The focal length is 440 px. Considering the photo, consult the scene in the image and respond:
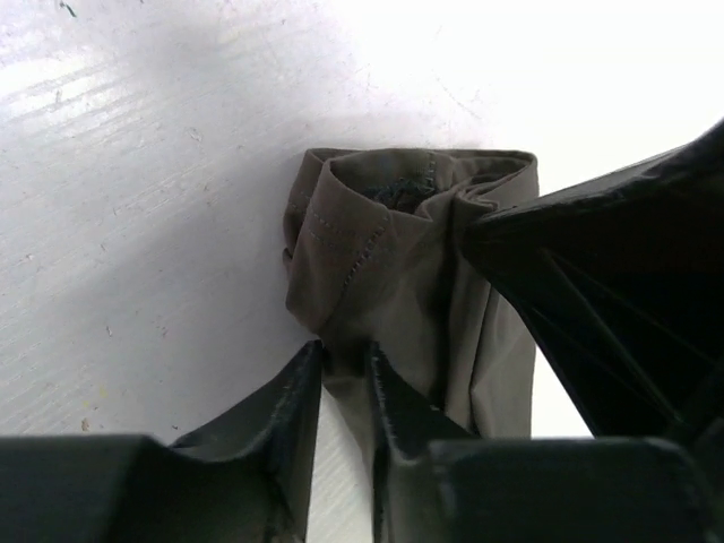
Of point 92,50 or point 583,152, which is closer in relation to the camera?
point 92,50

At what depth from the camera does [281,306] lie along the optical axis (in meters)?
0.147

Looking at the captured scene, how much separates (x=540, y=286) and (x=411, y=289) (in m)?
0.051

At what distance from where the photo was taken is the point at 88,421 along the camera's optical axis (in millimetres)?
119

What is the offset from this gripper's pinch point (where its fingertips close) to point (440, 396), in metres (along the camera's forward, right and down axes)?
(0.021, 0.035, 0.022)

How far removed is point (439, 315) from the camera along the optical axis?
16.3cm

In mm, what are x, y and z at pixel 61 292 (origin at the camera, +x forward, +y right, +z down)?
(110, -77, 4)

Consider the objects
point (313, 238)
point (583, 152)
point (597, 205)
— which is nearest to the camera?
point (597, 205)

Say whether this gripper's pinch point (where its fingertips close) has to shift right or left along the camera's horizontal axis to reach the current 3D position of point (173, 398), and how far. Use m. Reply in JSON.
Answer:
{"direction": "left", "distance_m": 0.051}

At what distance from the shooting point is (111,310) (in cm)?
11.7

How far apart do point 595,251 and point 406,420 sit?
2.05 inches

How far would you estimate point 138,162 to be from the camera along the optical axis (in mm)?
114

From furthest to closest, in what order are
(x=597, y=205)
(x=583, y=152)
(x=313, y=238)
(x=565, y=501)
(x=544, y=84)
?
1. (x=583, y=152)
2. (x=544, y=84)
3. (x=313, y=238)
4. (x=597, y=205)
5. (x=565, y=501)

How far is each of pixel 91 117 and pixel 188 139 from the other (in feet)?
0.075

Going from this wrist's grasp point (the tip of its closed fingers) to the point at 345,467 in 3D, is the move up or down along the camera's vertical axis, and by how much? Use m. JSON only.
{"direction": "down", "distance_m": 0.054}

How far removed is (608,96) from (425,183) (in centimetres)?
15.6

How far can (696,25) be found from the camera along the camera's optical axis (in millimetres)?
287

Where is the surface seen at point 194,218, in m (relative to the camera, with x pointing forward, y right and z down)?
(0.125, -0.050, -0.016)

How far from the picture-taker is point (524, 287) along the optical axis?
11.8 cm

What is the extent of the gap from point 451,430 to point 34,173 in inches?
4.29

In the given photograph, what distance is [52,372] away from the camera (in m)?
0.112

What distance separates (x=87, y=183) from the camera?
108 mm

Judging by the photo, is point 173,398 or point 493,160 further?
point 493,160

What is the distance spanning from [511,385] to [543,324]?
9.3 centimetres

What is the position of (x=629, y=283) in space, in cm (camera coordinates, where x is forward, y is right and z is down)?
(8.6, 5.1, 0.2)

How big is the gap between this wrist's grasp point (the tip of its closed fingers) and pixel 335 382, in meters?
0.017

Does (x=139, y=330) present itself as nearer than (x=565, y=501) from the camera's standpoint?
No
